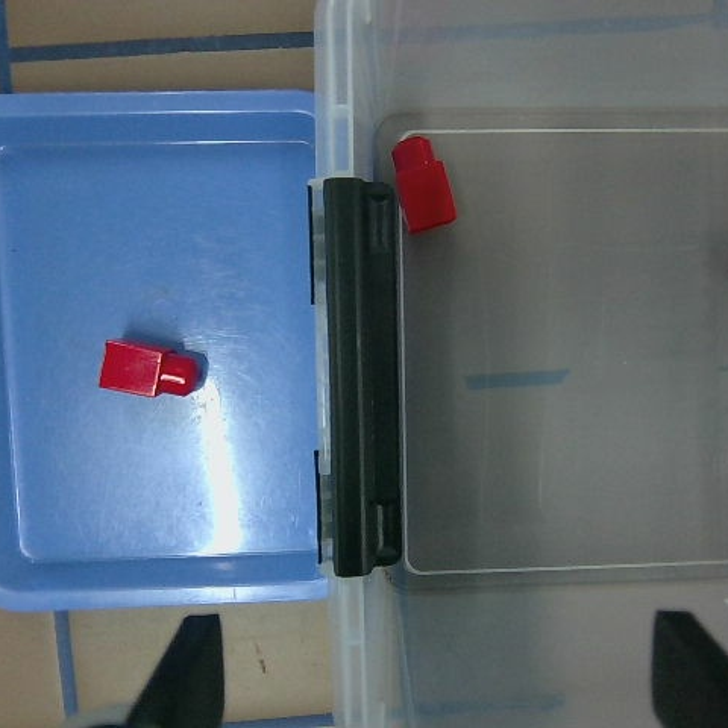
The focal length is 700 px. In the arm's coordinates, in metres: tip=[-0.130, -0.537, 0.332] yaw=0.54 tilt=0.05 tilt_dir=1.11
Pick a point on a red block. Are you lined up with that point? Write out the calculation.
Red block: pixel (146, 370)
Spot straight below the gripper: (400, 461)
Offset right in the image ≈ -0.156 m
Offset up in the image ≈ 0.032 m
Image right, in the arm's axes = (cos(yaw), sin(yaw)) = (cos(0.54), sin(0.54)) = (0.858, 0.514)
Image up, in the arm's axes = (-sin(yaw), cos(yaw)) = (-0.514, 0.858)
Move = offset right · image right + offset up · image up = -0.156 · (0.858, 0.514) + 0.032 · (-0.514, 0.858) = (-0.150, -0.053) m
New position = tip + move = (-0.130, -0.537) + (-0.150, -0.053) = (-0.280, -0.590) m
Distance to move = √((-0.150)² + (-0.053)²) = 0.159 m
Lined up (within 0.02 m)? 0.159 ≥ 0.02, so no
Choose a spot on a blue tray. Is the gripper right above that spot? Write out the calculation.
Blue tray: pixel (102, 216)
Spot straight below the gripper: (400, 461)
Offset right in the image ≈ -0.191 m
Offset up in the image ≈ 0.134 m
Image right, in the arm's axes = (cos(yaw), sin(yaw)) = (cos(0.54), sin(0.54)) = (0.858, 0.514)
Image up, in the arm's axes = (-sin(yaw), cos(yaw)) = (-0.514, 0.858)
Move = offset right · image right + offset up · image up = -0.191 · (0.858, 0.514) + 0.134 · (-0.514, 0.858) = (-0.233, 0.017) m
New position = tip + move = (-0.130, -0.537) + (-0.233, 0.017) = (-0.363, -0.520) m
Distance to move = √((-0.233)² + 0.017²) = 0.234 m
Lined up (within 0.02 m)? 0.234 ≥ 0.02, so no
